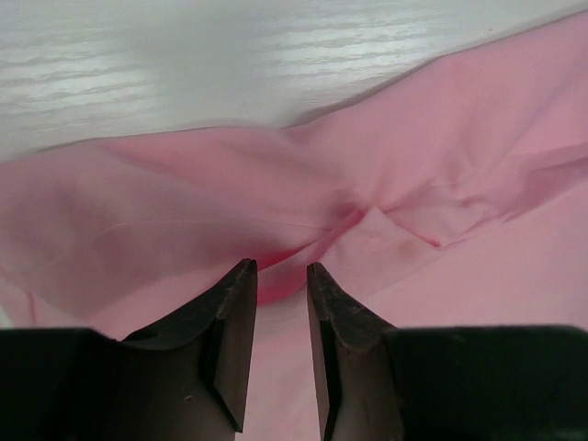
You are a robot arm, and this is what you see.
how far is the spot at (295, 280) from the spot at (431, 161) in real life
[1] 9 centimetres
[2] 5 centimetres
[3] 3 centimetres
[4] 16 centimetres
1

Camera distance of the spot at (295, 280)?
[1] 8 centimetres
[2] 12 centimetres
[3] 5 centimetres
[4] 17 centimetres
4

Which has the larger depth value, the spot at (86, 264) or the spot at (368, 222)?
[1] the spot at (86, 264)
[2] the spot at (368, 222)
2

